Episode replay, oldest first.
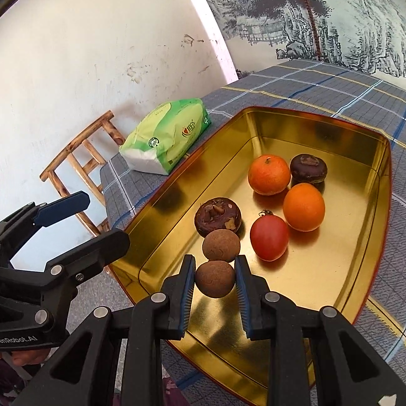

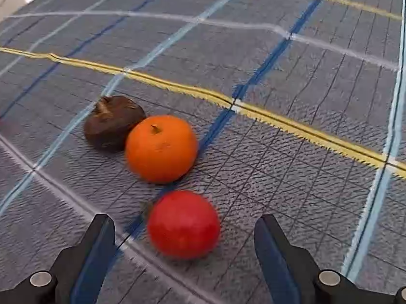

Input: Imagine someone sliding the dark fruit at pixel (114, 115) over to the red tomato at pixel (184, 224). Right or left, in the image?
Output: right
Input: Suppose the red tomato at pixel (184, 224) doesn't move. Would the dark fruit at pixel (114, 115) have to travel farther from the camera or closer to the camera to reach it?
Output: closer
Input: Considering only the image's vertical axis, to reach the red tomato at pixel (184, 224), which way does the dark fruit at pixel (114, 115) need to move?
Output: down
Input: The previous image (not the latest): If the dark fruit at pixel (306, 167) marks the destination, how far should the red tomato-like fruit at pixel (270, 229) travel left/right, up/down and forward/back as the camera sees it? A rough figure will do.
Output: 5 cm to the right / 5 cm up / 3 cm forward
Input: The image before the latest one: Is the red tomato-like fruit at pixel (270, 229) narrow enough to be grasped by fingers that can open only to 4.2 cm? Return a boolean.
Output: true
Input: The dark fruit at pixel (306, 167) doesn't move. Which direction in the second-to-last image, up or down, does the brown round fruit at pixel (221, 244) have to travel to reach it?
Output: up
